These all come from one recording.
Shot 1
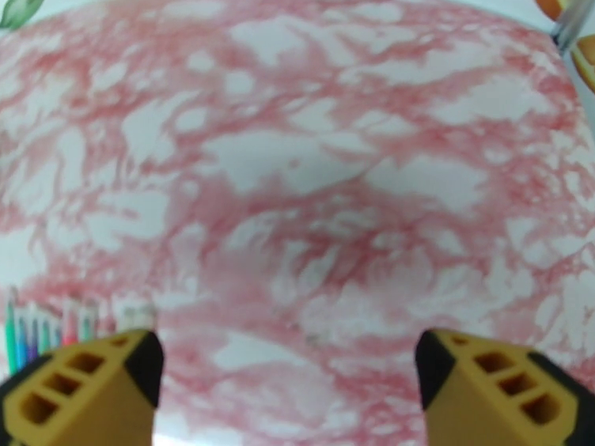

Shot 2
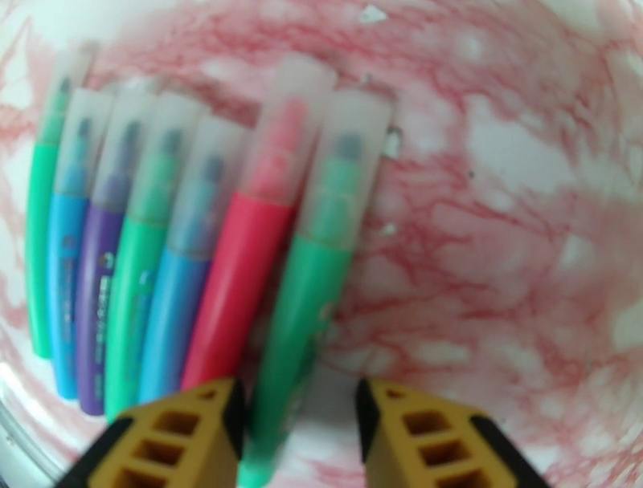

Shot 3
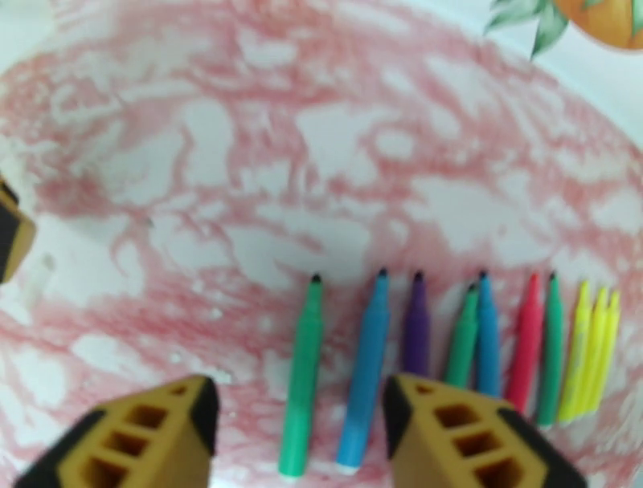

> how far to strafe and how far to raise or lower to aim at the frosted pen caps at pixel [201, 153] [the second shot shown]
2.9cm to the left and 6.4cm up, then it's aligned.
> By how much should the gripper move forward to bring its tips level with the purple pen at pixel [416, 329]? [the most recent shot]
Close to 7.5cm.
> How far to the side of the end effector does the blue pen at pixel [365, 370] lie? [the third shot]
Roughly 3.2cm to the right for the blue pen at pixel [365, 370].
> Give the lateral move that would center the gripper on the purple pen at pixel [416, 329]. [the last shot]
Best guess: 6.3cm to the right.
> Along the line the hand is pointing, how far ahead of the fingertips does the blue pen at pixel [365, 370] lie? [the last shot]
The blue pen at pixel [365, 370] is 5.7cm ahead.
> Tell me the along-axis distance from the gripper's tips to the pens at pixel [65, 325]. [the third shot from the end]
About 8.2cm.
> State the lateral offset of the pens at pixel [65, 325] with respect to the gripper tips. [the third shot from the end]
It comes to 19.8cm to the left.
